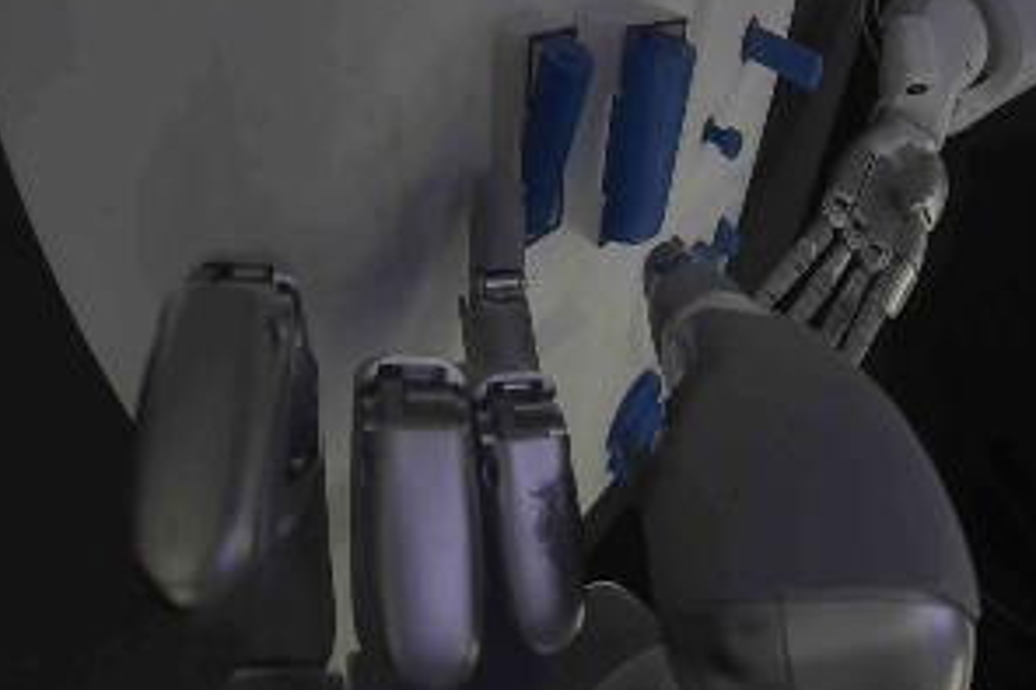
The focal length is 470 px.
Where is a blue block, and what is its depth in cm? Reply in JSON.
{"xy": [649, 117], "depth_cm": 15.1}
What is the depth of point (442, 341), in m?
0.16
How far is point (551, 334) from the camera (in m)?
0.20
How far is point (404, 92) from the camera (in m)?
0.11
